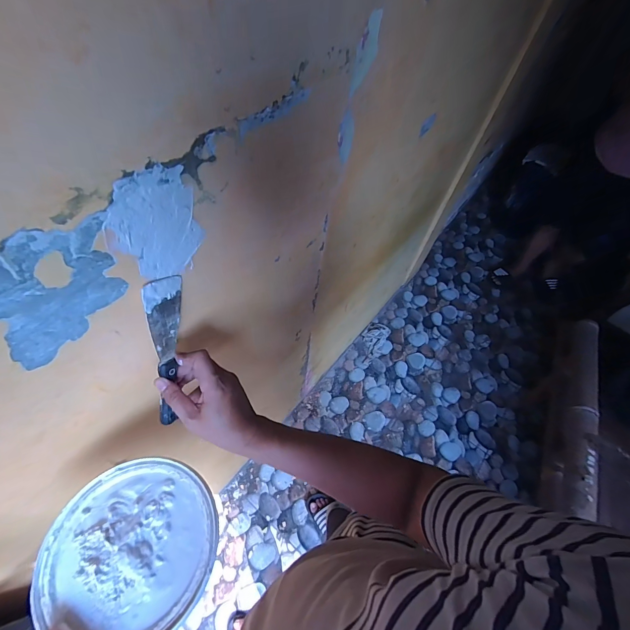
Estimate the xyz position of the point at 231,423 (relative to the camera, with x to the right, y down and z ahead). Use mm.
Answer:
(-100, 131, 386)

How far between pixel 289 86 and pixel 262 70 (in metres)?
0.043

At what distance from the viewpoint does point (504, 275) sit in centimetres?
202.7

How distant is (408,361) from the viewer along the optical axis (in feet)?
5.564

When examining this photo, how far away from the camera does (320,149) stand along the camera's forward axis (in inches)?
17.16

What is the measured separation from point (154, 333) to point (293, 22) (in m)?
0.334

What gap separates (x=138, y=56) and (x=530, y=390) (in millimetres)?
1683

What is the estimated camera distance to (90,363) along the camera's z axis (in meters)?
0.349

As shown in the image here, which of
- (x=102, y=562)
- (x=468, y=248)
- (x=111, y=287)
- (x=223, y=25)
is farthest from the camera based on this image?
(x=468, y=248)

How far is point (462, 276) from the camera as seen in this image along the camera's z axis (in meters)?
2.095

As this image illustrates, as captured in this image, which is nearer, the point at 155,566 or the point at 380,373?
the point at 155,566

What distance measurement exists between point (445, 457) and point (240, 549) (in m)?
0.941

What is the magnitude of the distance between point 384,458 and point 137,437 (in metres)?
1.138

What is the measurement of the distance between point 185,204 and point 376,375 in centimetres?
145.2

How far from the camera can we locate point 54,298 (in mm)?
270

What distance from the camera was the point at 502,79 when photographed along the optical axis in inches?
41.55

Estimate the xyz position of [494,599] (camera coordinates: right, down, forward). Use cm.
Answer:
(12.2, 19.4, 21.8)

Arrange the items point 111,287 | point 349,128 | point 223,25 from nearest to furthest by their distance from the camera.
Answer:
point 223,25, point 111,287, point 349,128

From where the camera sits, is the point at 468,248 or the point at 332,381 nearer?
the point at 332,381

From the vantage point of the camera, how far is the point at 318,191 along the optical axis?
496 mm

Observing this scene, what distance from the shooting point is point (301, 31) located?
297 millimetres

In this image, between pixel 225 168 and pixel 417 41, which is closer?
pixel 225 168

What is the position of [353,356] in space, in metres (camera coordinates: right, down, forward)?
(0.201, 0.216, 1.671)
